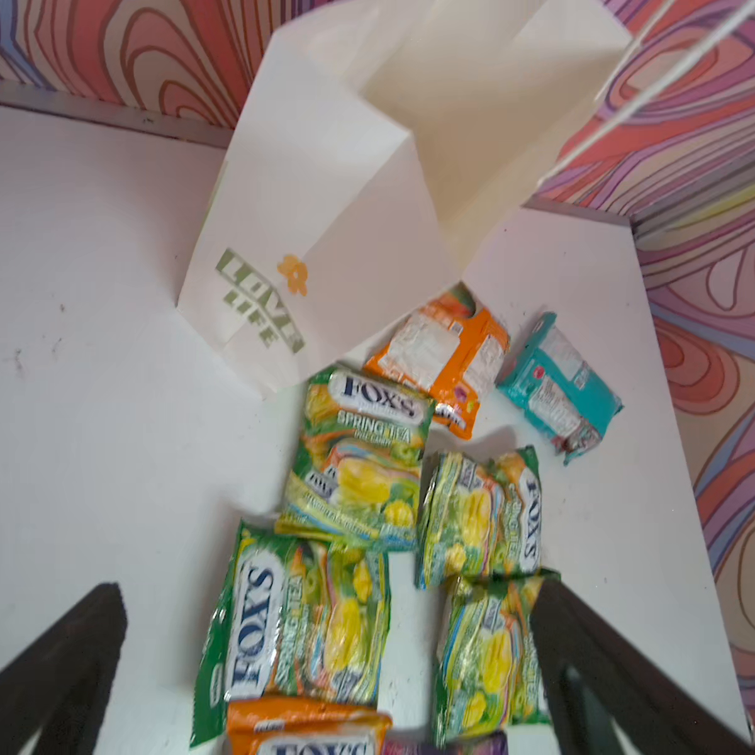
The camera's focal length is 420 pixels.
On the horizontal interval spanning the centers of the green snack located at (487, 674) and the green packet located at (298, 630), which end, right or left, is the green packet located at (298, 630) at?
Left
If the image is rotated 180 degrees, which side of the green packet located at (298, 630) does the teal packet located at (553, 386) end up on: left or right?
Left
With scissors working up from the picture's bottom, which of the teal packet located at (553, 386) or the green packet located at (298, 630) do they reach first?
The green packet
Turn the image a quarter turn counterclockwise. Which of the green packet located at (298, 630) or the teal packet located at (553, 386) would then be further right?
The green packet
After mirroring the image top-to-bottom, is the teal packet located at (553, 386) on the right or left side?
Right
